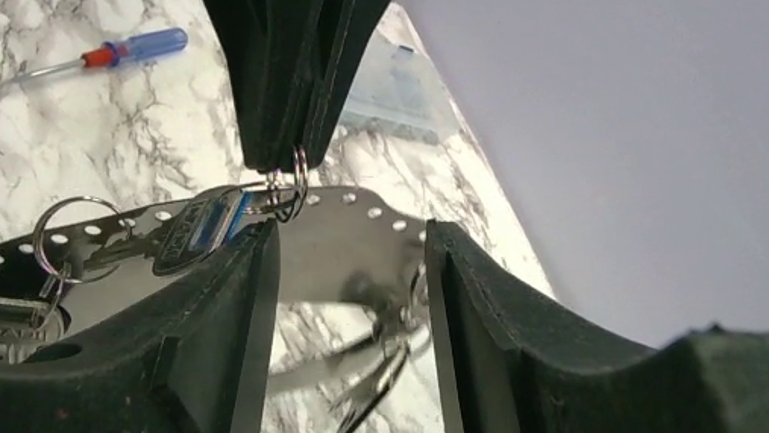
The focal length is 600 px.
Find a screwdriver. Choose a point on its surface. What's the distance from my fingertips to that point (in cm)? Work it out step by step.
Where the fingertips would meet: pixel (354, 236), depth: about 14.9 cm
Screwdriver: pixel (138, 47), depth: about 56.0 cm
Ahead = object depth - fingertip depth = 56.0 - 14.9 = 41.1 cm
Right of the fingertips: about -22.0 cm
Down from the fingertips: about -12.3 cm
Distance = sqrt(ahead^2 + right^2 + down^2) = sqrt(41.1^2 + (-22.0)^2 + (-12.3)^2) = 48.2 cm
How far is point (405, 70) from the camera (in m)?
0.82
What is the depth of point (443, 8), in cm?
97.9
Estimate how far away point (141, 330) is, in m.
0.08
